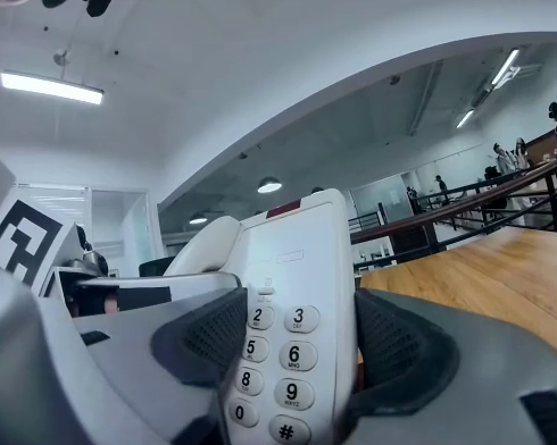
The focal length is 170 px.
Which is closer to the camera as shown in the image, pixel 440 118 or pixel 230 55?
pixel 230 55

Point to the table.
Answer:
[540,291]

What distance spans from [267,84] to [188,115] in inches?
59.48

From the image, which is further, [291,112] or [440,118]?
[440,118]

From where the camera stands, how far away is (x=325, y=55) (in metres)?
1.05

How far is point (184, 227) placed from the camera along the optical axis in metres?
5.30

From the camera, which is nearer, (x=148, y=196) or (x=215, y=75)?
(x=215, y=75)

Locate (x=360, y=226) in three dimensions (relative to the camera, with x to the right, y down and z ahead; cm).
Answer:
(322.9, 20.3, 627.6)

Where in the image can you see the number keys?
[298,355]

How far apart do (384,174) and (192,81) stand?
635.9 cm

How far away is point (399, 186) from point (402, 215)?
113.1 cm

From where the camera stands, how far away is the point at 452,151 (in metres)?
3.93

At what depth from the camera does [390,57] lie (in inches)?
30.23

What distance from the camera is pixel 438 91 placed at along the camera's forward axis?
2347 millimetres

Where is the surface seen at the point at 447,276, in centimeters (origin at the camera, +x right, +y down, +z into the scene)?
(68.2, 24.7, 50.3)

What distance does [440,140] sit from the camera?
13.448ft

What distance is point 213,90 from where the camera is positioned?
1.84 meters

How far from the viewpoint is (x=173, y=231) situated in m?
5.08

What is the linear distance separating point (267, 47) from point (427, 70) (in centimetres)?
341.1
